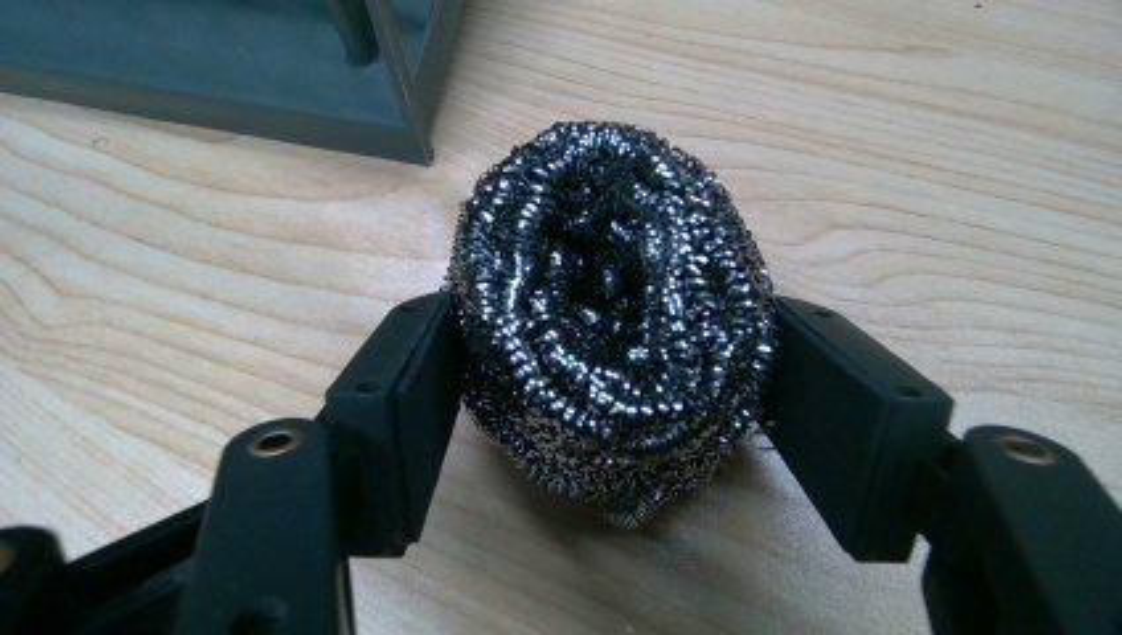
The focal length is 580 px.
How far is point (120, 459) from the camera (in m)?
0.120
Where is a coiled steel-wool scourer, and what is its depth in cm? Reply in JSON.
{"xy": [609, 281], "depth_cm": 8.5}
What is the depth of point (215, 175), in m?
0.154
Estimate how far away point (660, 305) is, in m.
0.079
